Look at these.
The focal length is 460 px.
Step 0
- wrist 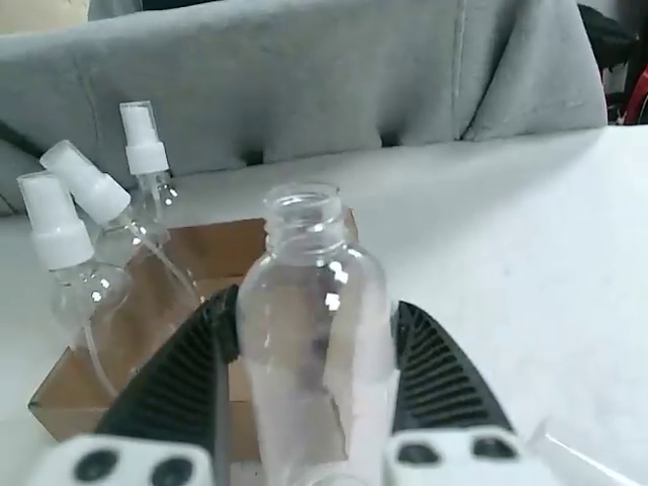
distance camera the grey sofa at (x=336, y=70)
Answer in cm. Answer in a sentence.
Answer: I'd say 42.4cm.
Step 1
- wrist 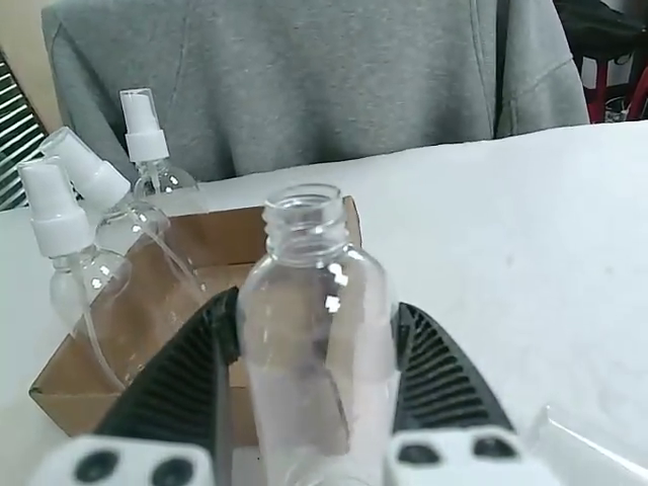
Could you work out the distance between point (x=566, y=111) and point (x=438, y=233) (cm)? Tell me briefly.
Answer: Around 20.7cm.
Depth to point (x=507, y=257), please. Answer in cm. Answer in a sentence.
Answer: It's roughly 31.7cm from the lens.
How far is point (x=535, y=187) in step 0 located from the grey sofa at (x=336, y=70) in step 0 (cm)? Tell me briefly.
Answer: Approximately 21.0cm.
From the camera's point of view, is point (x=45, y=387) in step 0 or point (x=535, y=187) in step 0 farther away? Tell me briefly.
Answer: point (x=535, y=187) in step 0
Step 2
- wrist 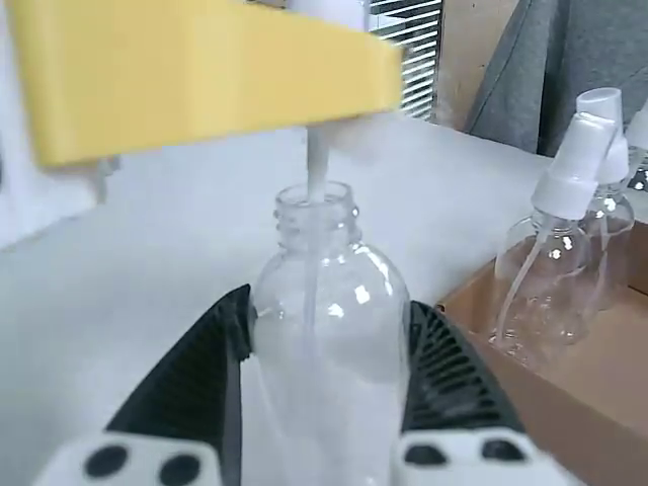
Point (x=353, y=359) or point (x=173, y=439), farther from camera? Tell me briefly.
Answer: Farther: point (x=353, y=359)
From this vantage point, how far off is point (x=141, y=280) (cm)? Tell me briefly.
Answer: 36.2cm.
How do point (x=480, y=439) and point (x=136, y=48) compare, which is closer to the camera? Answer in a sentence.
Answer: Point (x=136, y=48) is closer to the camera.
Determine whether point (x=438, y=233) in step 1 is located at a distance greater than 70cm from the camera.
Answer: nope
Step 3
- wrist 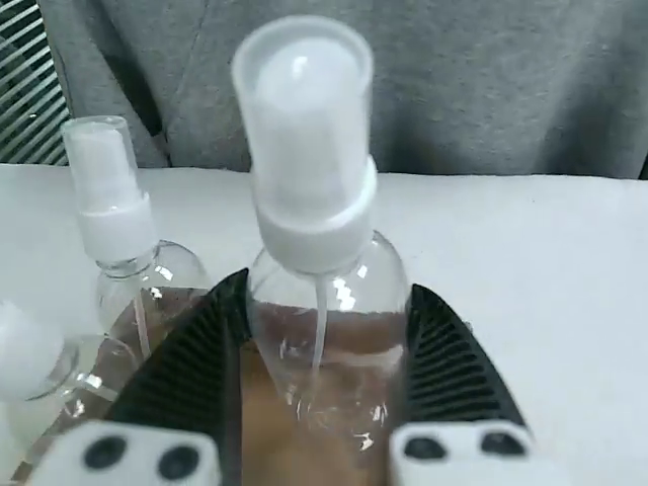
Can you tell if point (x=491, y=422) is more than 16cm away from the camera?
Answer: nope
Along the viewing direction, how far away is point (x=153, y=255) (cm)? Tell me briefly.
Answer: Around 15.9cm.
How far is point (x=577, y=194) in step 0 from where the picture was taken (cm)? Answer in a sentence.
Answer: That's 39.1cm.
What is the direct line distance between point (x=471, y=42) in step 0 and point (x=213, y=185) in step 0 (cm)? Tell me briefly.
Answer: Somewhere around 32.0cm.
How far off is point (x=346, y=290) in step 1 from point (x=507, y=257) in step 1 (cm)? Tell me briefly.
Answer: About 23.2cm, straight-line.
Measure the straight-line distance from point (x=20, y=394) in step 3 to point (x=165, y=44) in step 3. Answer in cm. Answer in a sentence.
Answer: They're about 25.9cm apart.
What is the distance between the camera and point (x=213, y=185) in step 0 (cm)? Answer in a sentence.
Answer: Point (x=213, y=185) in step 0 sits about 54.8cm away.
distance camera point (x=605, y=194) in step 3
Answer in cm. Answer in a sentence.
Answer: The depth is 32.4cm.
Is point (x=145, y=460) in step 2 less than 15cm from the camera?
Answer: yep
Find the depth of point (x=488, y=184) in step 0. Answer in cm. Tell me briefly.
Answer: About 42.9cm.
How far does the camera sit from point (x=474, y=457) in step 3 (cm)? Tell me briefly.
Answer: Approximately 7.7cm.
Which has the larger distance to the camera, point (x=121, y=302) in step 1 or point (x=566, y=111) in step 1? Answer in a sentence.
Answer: The farther one is point (x=566, y=111) in step 1.
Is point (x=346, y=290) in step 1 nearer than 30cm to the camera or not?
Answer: yep
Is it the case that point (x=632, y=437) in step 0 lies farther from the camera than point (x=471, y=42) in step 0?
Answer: nope
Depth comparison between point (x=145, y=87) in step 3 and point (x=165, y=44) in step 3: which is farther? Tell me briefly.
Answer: Point (x=145, y=87) in step 3.
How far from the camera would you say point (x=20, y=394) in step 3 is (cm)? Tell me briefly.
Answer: About 11.8cm from the camera.
